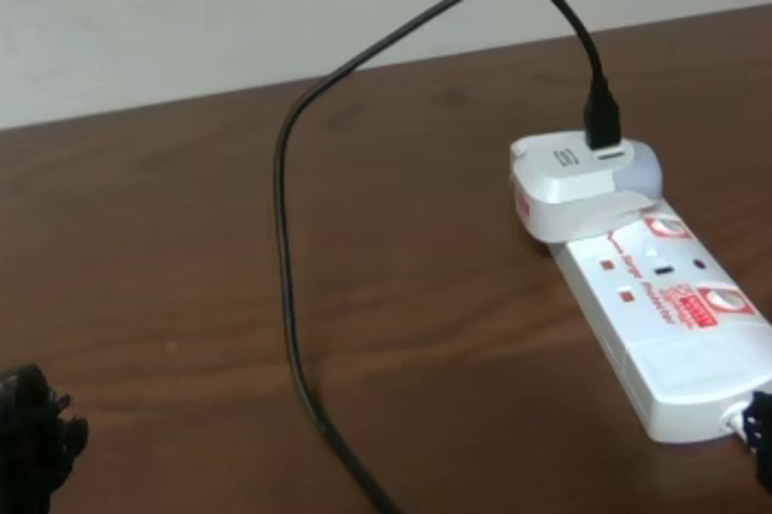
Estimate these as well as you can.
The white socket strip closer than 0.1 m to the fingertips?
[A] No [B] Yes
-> [A]
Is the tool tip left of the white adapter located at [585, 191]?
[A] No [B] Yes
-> [B]
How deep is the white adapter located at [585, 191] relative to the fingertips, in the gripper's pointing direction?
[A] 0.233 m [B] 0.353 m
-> [A]
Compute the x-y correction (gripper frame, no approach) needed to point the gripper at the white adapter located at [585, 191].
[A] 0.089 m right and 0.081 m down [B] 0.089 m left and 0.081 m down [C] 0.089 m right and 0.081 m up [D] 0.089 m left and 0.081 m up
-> [A]
